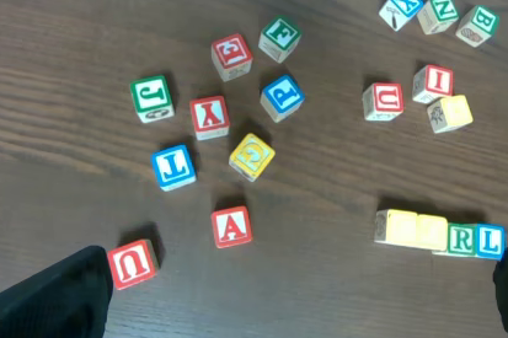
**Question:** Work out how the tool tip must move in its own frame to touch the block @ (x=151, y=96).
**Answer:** Left: 13.0 cm / down: 5.6 cm / forward: 25.4 cm

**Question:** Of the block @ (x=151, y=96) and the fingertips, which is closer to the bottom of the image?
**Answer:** The fingertips

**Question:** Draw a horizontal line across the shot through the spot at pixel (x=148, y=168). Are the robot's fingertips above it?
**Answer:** No

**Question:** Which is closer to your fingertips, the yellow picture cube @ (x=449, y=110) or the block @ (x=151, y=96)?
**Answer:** The block

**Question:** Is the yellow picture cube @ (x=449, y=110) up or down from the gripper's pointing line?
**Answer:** Down

